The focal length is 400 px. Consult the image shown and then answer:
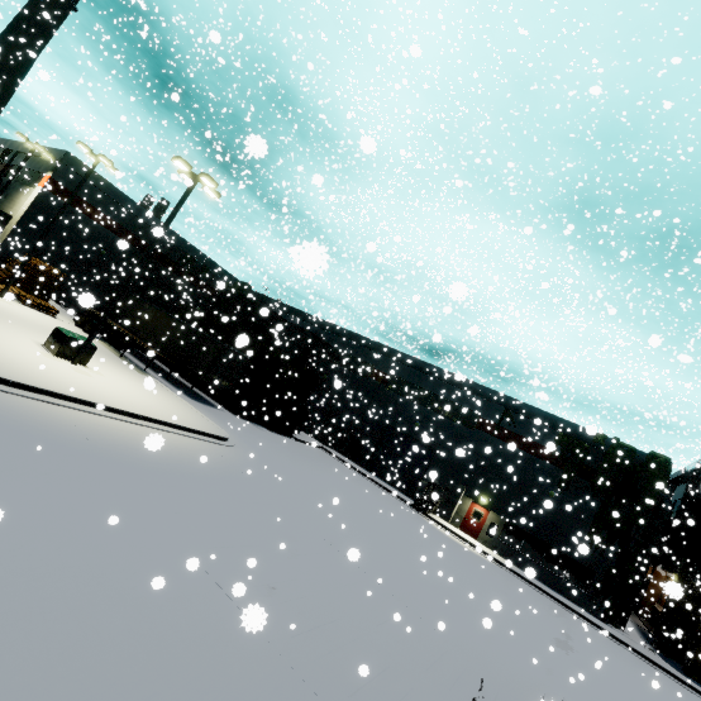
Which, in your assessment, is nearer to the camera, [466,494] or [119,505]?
[119,505]

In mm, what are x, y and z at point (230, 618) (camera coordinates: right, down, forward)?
(-2097, 4754, 7253)

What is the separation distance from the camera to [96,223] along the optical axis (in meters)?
36.0

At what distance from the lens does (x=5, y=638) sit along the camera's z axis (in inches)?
191

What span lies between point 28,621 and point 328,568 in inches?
302

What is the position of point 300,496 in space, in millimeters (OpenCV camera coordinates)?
(-2071, 6226, 17239)

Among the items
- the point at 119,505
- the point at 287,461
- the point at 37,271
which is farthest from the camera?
the point at 37,271

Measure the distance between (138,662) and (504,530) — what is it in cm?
2866

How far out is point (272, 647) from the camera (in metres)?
7.06

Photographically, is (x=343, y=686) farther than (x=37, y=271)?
No

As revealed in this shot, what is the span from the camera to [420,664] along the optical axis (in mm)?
8978

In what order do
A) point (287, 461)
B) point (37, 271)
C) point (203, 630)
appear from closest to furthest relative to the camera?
point (203, 630) < point (287, 461) < point (37, 271)

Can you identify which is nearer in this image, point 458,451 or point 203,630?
point 458,451

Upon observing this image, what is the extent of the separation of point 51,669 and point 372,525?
15463 millimetres

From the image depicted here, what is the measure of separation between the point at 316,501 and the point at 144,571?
1109 cm

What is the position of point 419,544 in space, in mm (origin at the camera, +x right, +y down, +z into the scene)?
(3495, 9745, 20045)

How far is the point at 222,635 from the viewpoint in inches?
264

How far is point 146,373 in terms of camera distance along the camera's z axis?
24593 mm

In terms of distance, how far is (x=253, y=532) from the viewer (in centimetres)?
1129

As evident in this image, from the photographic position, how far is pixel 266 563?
987 centimetres

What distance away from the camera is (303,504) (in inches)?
644

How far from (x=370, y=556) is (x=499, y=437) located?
65.7 feet

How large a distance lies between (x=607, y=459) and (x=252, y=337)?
89.1 feet
